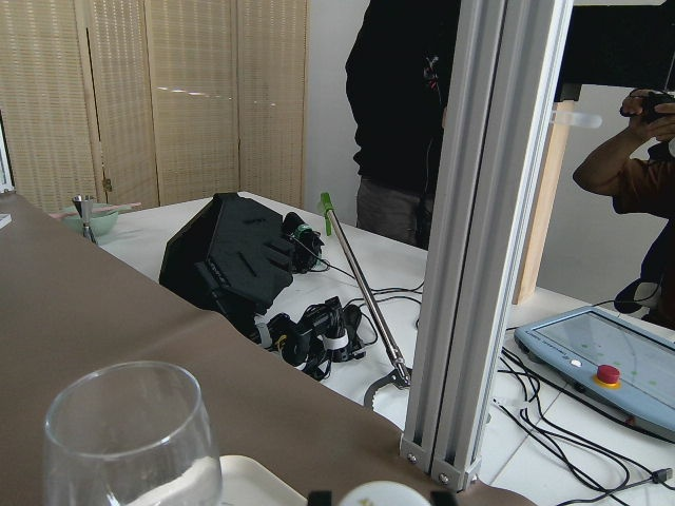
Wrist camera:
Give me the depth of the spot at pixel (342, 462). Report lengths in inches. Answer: approx. 17.3 inches
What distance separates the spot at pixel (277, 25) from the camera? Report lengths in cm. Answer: approx. 225.7 centimeters
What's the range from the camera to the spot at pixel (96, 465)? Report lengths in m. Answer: approx. 0.185 meters
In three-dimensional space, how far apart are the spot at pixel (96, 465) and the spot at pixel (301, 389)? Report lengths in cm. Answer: approx. 35.6 centimeters
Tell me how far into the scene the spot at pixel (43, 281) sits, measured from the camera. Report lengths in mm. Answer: approx. 742 millimeters
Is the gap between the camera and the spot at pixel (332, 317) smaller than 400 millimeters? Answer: no
